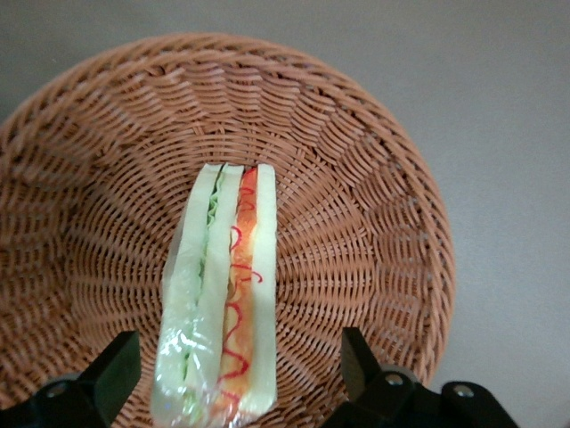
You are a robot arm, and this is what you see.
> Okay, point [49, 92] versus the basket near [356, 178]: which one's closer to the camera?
Point [49, 92].
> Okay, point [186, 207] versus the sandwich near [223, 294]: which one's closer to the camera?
The sandwich near [223, 294].
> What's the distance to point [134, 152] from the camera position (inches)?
8.9 in.
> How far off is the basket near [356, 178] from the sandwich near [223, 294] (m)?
0.122 m.
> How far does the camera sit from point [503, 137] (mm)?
252 mm.
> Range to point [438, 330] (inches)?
8.4 in.
